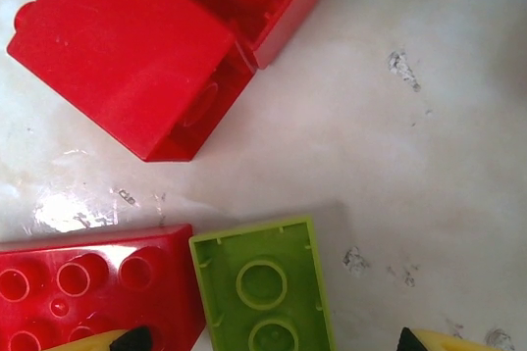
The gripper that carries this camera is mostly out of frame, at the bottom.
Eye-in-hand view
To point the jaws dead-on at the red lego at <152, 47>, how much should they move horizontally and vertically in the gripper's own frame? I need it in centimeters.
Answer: 2.4 cm to the left, then 6.7 cm up
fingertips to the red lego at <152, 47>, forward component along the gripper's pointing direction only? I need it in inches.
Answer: 0.6 in
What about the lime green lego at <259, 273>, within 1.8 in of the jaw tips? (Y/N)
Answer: Y
